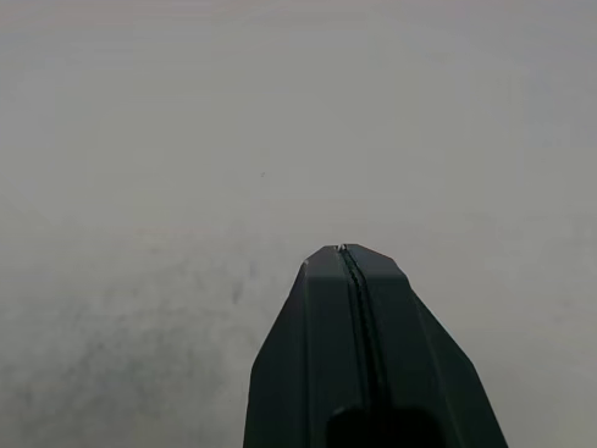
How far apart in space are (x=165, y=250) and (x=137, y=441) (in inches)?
3.19

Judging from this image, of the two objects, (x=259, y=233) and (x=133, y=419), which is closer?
(x=133, y=419)

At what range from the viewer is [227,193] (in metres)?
0.231

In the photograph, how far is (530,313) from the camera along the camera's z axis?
0.172m

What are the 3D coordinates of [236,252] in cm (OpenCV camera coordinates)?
(-2.6, 1.2, 20.0)

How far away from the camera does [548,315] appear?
6.74 inches

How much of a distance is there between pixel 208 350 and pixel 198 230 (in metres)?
0.063

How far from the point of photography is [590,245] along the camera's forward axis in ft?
0.653

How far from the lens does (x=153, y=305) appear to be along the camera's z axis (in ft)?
0.591

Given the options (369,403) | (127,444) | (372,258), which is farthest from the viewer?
(127,444)

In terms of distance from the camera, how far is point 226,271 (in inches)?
7.58

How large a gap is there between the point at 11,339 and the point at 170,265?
0.062 meters

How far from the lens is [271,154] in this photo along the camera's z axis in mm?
257

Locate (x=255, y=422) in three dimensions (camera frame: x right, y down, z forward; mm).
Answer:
(-6, 26, 63)

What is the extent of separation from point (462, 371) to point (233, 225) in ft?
0.510

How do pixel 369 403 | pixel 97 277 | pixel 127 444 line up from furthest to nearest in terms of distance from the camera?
pixel 97 277, pixel 127 444, pixel 369 403

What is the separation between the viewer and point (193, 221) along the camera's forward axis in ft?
0.709

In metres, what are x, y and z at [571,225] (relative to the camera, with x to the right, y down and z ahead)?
(0.117, 0.000, 0.209)

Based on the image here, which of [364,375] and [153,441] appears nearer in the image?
[364,375]

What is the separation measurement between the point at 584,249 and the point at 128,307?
0.181 metres

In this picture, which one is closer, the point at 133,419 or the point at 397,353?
the point at 397,353

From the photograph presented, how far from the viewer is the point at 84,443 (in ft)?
0.458

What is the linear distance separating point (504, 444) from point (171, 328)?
13.1 cm
